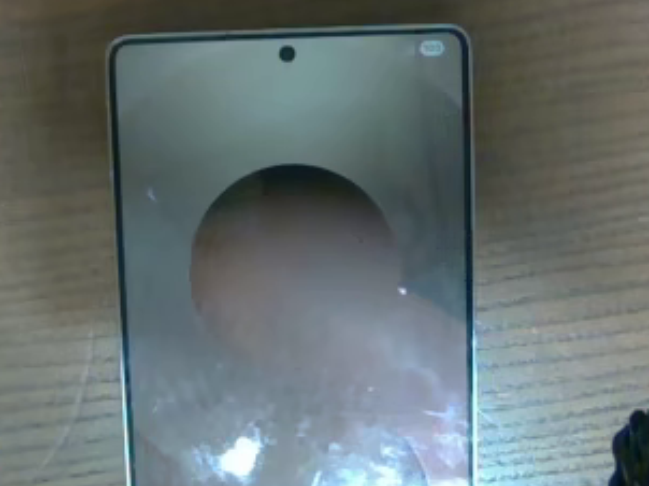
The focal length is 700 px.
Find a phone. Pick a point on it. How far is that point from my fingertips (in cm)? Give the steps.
Where the fingertips would meet: pixel (293, 453), depth ≈ 9.5 cm
Phone: pixel (291, 130), depth ≈ 14.4 cm
Ahead = object depth − fingertip depth = 14.4 − 9.5 = 4.9 cm
Right of the fingertips ≈ -0.1 cm
Down from the fingertips ≈ -4.9 cm
Total distance = √(ahead² + right² + down²) = √(4.9² + (-0.1)² + (-4.9)²) = 6.9 cm
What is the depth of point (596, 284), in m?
0.159
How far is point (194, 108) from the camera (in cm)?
14.6
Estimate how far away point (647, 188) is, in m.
0.158
